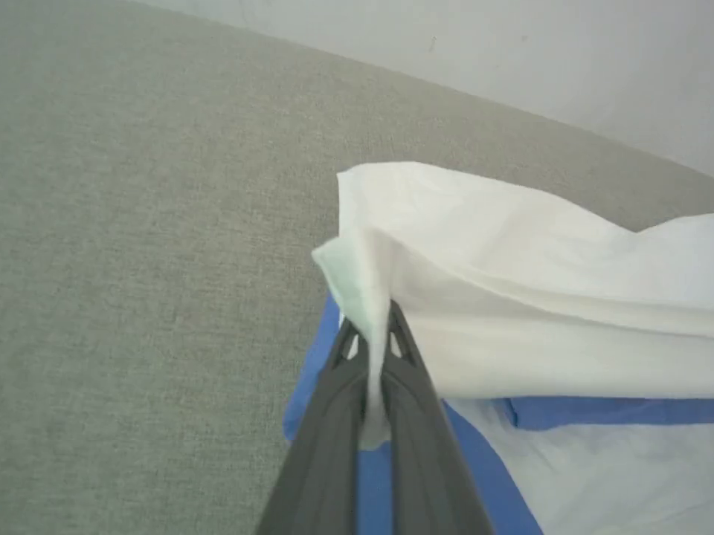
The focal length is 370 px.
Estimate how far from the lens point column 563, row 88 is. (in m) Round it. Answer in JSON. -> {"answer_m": 0.56}
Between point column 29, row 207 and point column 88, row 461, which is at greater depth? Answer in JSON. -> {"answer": "point column 29, row 207"}
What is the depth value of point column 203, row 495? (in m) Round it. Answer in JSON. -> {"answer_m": 0.14}
